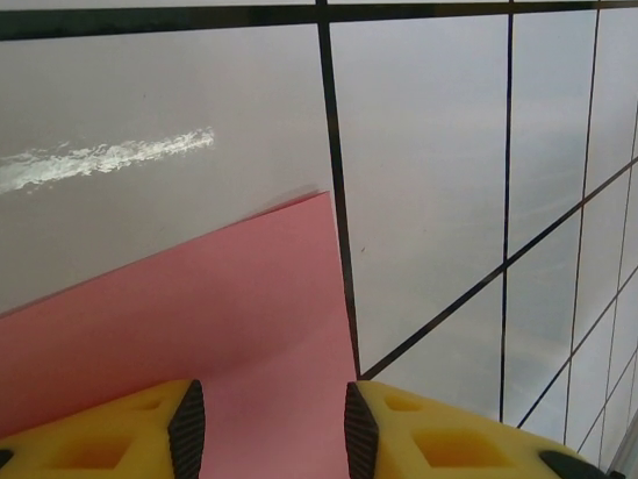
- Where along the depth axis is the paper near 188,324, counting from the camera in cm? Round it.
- 9 cm
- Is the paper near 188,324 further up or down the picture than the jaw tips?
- up
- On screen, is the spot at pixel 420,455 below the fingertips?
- yes
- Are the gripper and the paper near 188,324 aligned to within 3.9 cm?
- yes
